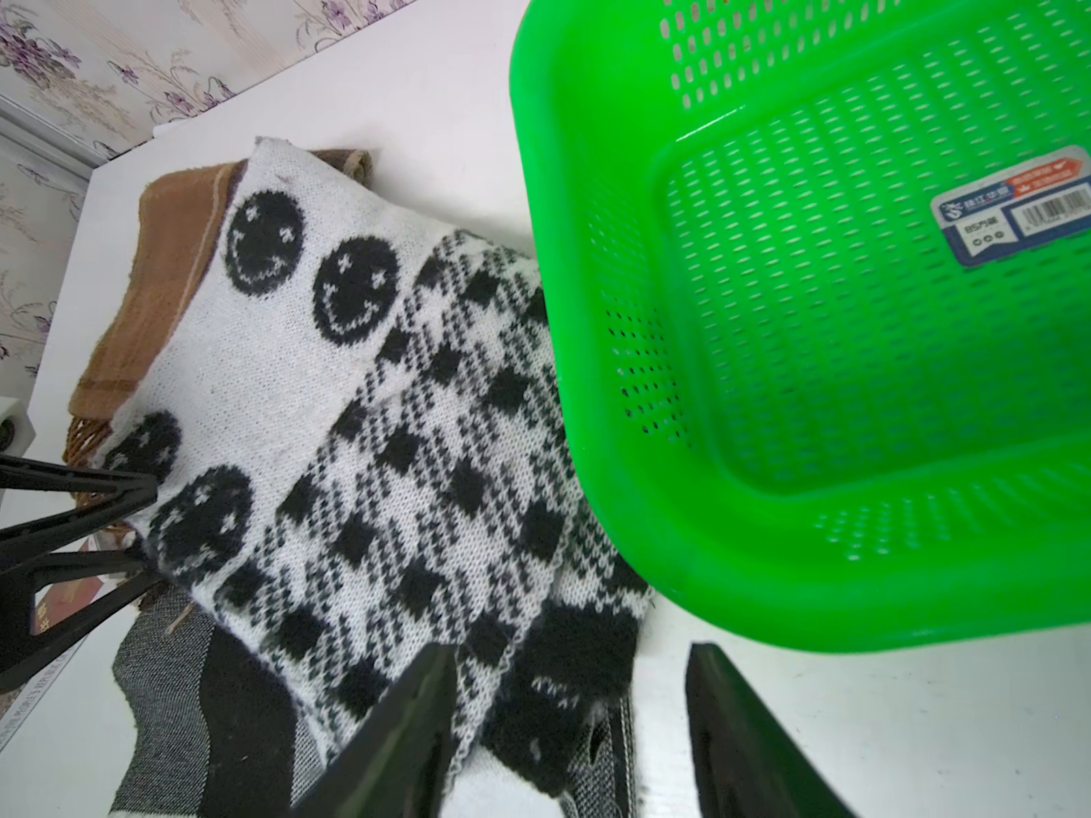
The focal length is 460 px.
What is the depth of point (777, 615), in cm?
11.7
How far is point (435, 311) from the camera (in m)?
0.240
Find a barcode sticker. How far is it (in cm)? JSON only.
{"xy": [1045, 200], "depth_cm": 19.2}
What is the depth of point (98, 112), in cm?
53.2
